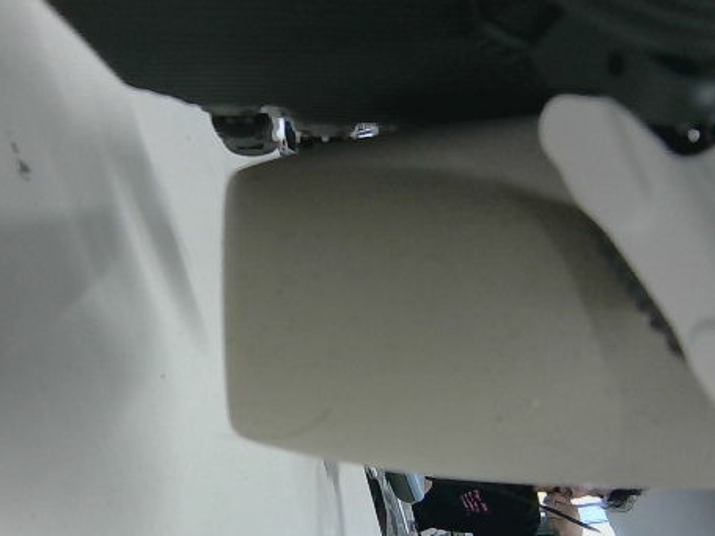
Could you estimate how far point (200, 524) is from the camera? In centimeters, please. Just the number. 25.9
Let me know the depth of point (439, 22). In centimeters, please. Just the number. 7.9
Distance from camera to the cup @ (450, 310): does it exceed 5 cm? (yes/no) Yes.
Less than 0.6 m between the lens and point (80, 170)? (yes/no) Yes.
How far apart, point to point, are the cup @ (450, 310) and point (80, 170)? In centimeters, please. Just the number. 16.5
